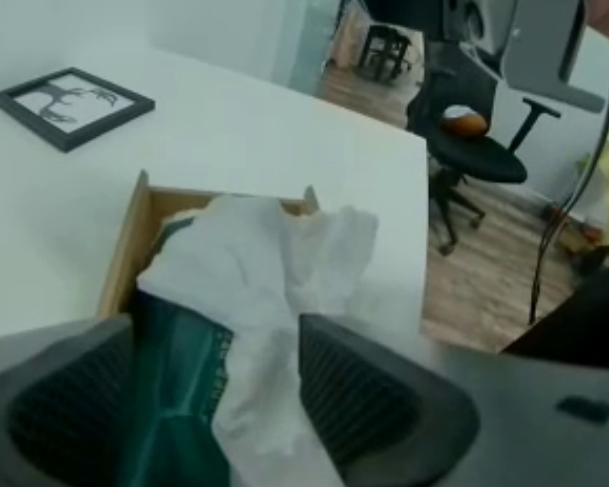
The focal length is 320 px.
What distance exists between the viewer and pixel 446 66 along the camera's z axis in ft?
4.629

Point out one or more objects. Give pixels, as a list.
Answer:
- green tissue pack (171, 448)

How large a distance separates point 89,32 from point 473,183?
2357mm

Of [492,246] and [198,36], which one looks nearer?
[198,36]

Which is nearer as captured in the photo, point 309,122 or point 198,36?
point 309,122

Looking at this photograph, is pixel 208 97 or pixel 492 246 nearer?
pixel 208 97

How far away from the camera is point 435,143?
4.364 ft

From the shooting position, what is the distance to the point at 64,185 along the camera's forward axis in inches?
9.61

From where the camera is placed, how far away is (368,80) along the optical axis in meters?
3.137

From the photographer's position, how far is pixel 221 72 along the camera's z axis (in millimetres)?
501

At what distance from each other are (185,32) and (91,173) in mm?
556

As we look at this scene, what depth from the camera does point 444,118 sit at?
1451 millimetres

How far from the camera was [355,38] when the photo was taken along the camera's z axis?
318.6 centimetres

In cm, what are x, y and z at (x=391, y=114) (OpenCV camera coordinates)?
(81.1, -110.0, 269.1)

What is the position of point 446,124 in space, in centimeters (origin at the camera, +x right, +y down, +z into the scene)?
(70.1, -53.2, 145.3)

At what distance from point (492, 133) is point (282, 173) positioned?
1849 millimetres

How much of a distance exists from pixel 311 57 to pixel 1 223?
2034 mm

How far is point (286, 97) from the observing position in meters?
0.490
